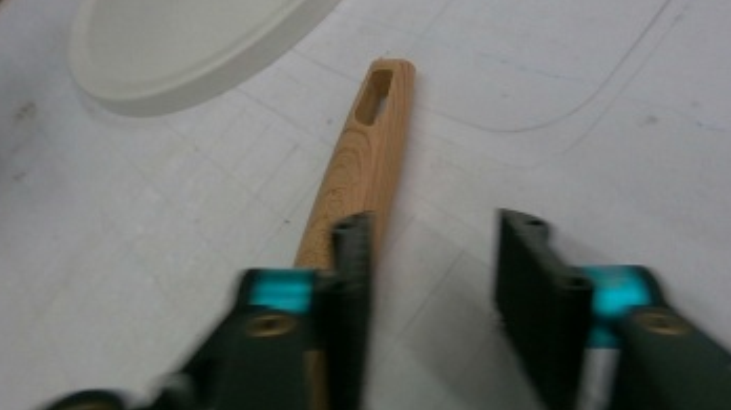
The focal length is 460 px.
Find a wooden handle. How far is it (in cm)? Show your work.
Position in the image: (360, 186)
Edges: (333, 158), (397, 179)
Size in the image = sqrt((397 - 333)**2 + (179 - 158)**2) = 67 px
Real size ~ 2.0 cm
Distance = focal length * real size / size in the image = 460 * 2.0 / 67 = 13.7 cm
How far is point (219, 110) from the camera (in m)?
0.19
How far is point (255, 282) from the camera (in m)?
0.08
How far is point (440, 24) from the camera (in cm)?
16.1
